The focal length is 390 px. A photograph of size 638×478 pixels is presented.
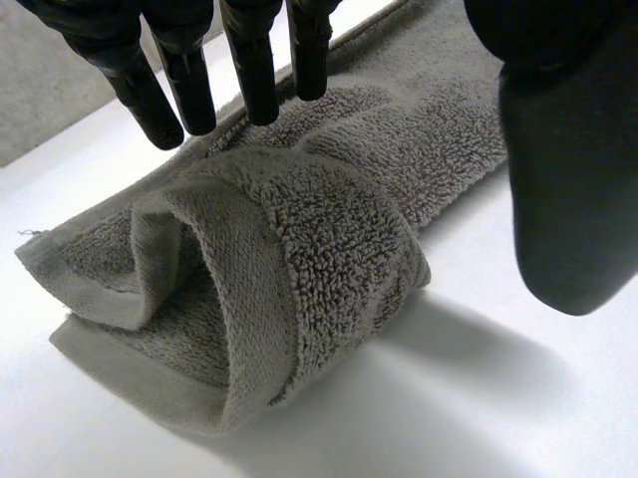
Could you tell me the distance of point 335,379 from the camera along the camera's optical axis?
0.20m

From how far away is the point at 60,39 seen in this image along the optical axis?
53.3cm

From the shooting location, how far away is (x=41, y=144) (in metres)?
0.56

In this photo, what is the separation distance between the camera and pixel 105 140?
494mm

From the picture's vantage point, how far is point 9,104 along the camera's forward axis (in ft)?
1.71

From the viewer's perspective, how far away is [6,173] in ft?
1.70

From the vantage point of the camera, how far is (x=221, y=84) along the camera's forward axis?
1.655 ft

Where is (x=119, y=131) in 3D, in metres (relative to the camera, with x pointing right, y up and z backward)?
(-0.259, 0.143, -0.501)

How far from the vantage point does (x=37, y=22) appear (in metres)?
0.51

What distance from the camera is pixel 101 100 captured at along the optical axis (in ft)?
1.93

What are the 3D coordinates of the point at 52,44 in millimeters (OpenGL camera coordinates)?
(-365, 271, -529)

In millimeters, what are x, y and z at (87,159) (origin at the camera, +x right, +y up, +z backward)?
(-283, 100, -472)
